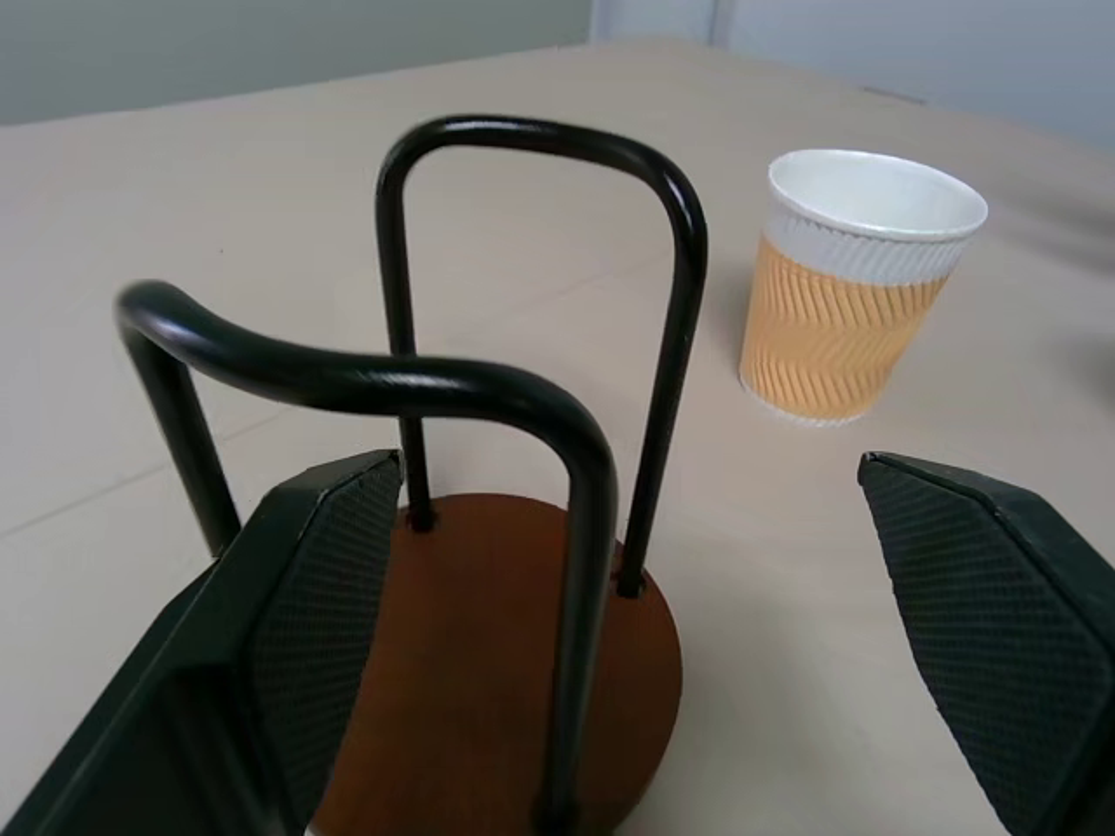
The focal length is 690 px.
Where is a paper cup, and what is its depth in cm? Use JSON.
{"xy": [868, 230], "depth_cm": 21.5}
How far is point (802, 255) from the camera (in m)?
0.226
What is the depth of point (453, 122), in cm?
12.5
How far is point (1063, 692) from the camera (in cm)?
6.3
